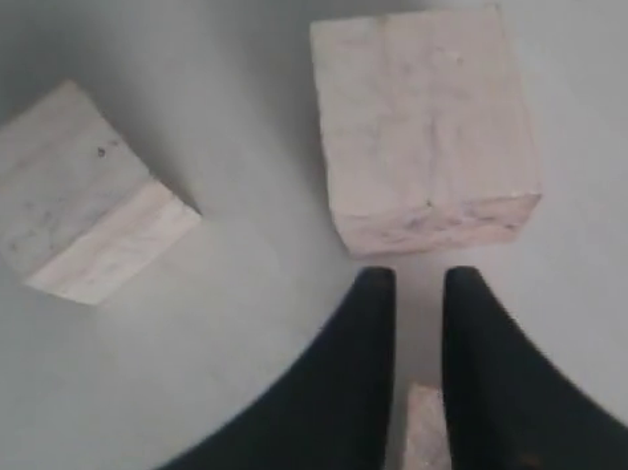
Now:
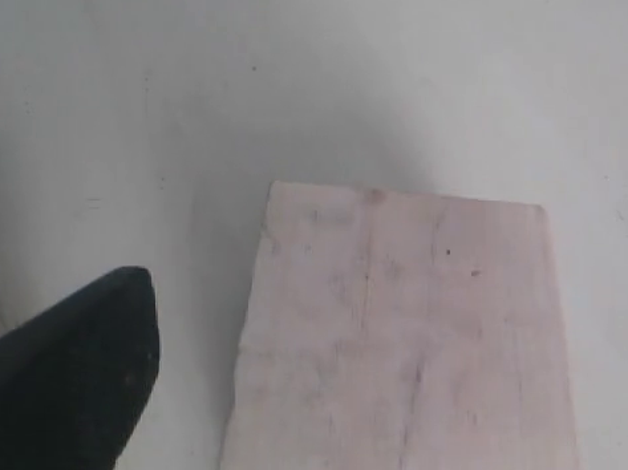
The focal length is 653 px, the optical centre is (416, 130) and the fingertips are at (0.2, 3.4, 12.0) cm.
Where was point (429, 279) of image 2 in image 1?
[430, 70]
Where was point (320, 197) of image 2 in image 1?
[346, 29]
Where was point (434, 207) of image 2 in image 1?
[425, 21]
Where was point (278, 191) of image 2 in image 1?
[315, 30]
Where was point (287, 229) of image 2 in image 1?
[329, 53]
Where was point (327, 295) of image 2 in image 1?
[366, 90]
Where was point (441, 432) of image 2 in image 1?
[453, 157]
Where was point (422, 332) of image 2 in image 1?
[430, 103]
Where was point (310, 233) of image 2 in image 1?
[345, 53]
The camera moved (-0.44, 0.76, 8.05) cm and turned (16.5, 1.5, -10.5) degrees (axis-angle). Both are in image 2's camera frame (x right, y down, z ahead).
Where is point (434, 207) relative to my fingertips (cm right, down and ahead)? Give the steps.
In image 1: (425, 21)
Lens distortion: small, but the point shifts too little to triangulate reliably
Depth by eye ~ 17.4 cm
Right of the camera = (x - centre x) * depth / focal length = (434 - 416) * 17.4 / 653 = 0.5 cm
Down from the camera = (y - centre y) * depth / focal length = (207 - 130) * 17.4 / 653 = 2.1 cm
From the fingertips = (right, down, depth) - fingertips = (0.5, 2.1, 17.4) - (0.2, 3.4, 12.0) = (0.3, -1.3, 5.4) cm
Is that point where the fingertips would close? no
